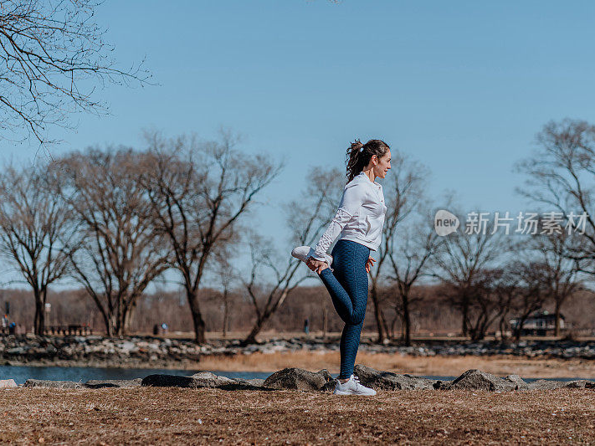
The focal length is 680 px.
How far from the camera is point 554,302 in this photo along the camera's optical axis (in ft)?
146

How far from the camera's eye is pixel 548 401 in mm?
6360

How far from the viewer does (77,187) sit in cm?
3461

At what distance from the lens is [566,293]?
40.1 m

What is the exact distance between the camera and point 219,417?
5240 millimetres

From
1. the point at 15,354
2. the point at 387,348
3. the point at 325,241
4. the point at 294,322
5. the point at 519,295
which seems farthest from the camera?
the point at 294,322

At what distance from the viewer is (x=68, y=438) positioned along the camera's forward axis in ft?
14.9

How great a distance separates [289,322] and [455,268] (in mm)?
30427

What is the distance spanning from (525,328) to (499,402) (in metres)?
51.9

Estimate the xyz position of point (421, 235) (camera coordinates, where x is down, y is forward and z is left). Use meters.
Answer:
(0.67, 36.09, -6.59)

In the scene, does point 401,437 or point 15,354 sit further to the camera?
point 15,354

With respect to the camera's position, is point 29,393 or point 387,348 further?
point 387,348

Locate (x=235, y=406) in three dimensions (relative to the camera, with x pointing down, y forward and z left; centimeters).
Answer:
(156, 574, 53)

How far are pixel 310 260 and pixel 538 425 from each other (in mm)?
2142

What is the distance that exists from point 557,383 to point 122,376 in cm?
1447

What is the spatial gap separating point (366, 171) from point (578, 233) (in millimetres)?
32274

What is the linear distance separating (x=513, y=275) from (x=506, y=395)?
110 ft

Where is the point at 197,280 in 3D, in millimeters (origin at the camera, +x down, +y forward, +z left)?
(2600, 30362, 4485)

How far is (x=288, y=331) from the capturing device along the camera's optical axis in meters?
66.0

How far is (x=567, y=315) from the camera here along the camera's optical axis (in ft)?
231

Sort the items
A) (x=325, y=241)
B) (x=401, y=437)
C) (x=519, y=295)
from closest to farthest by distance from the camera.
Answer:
(x=401, y=437) → (x=325, y=241) → (x=519, y=295)

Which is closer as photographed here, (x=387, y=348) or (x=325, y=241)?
(x=325, y=241)

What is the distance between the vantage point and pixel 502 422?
16.7 ft
